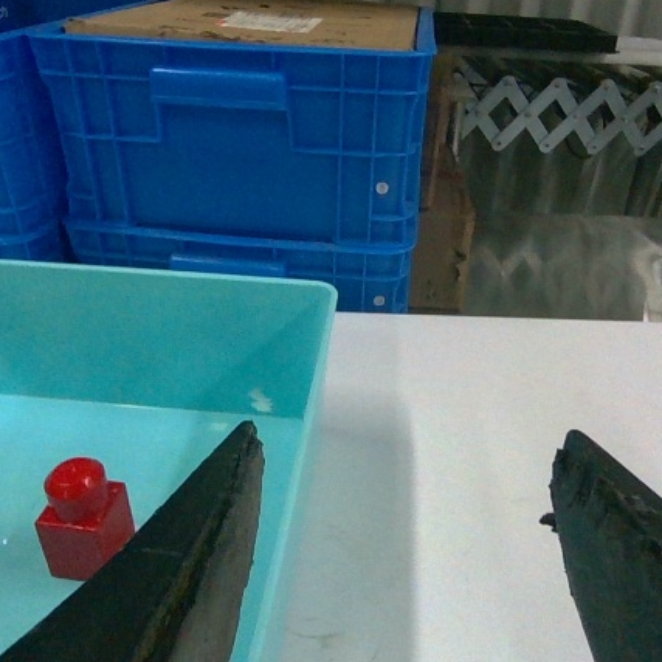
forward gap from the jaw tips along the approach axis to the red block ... 11 centimetres
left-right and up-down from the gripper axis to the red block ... left by 13 centimetres / down by 16 centimetres
